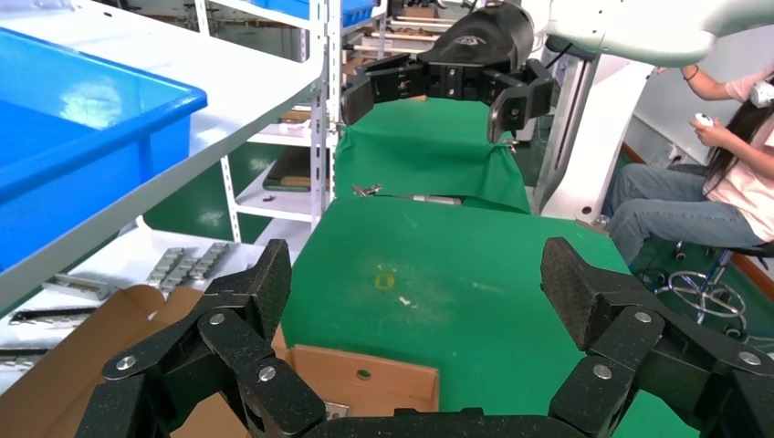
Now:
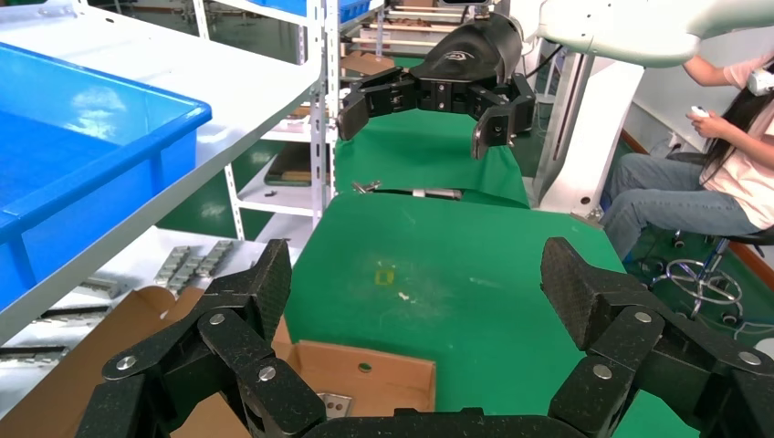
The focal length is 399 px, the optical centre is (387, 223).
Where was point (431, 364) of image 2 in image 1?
[434, 372]
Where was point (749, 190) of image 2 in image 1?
[754, 201]
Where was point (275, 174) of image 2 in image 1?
[273, 179]
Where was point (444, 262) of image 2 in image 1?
[447, 267]
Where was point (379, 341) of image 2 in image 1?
[379, 347]
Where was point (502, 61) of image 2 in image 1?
[515, 48]
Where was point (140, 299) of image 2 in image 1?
[127, 299]
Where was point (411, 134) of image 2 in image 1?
[412, 140]
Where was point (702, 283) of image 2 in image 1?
[704, 295]
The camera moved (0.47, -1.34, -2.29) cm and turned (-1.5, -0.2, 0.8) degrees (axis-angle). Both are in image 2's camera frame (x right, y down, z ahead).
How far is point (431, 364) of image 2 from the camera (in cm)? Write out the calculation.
Match in image 1: (434, 372)
Lens distortion: small
Without the rotation = (434, 372) rotated by (1.5, 0.2, -0.8) degrees = (437, 360)
Parallax in x = 437 − 431 = 6 px, too small to triangulate
Depth by eye ≈ 47.3 cm
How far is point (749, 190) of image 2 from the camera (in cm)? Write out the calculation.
Match in image 1: (754, 201)
Lens distortion: small
Without the rotation = (754, 201) rotated by (1.5, 0.2, -0.8) degrees = (757, 185)
Parallax in x = 757 − 749 = 8 px, too small to triangulate
Depth by eye ≈ 137.7 cm
